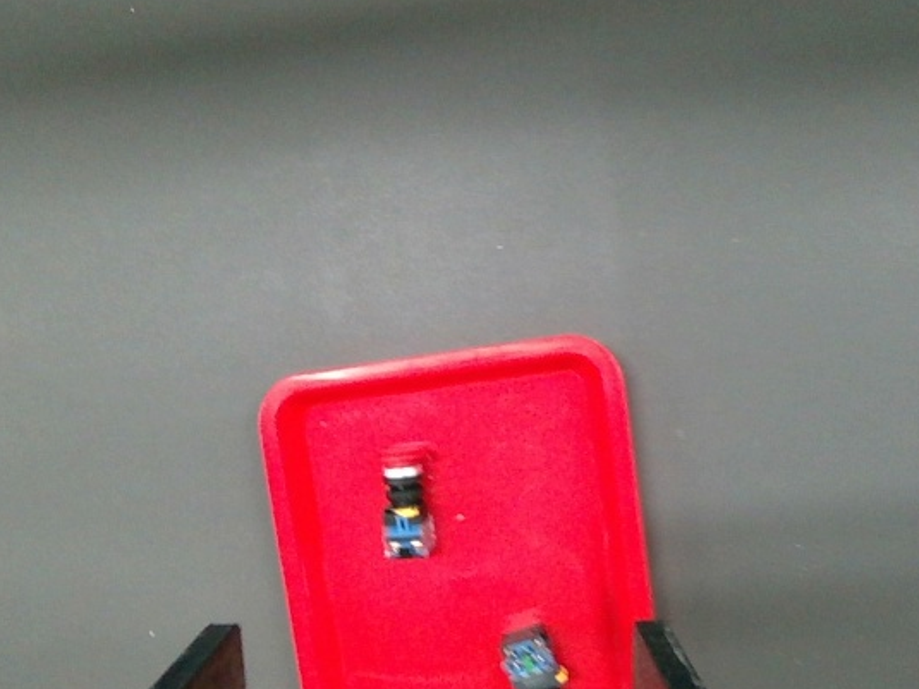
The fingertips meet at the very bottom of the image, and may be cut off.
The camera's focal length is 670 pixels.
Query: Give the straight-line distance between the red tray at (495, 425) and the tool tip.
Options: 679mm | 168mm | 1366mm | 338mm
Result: 338mm
